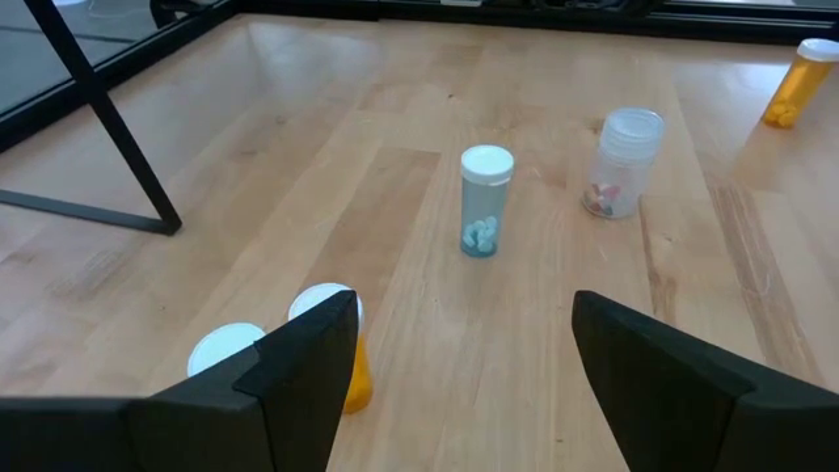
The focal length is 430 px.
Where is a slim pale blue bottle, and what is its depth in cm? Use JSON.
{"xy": [488, 163], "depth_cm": 21.1}
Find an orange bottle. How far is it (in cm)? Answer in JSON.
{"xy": [357, 404], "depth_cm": 18.2}
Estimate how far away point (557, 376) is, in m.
0.194
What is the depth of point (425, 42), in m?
0.483
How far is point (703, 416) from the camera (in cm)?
6.2
